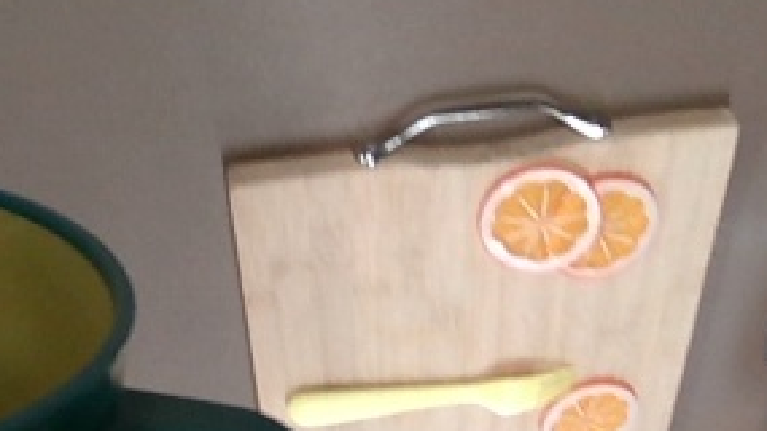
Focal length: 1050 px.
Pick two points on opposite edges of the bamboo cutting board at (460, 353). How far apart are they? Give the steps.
Physical span ≈ 23.8 cm
Edge pixels: (256, 381), (694, 323)
Apparent span = sqrt((694 - 256)^2 + (381 - 323)^2) = 442 px
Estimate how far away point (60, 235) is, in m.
0.13
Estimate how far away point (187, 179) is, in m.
0.48
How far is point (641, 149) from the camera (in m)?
0.48
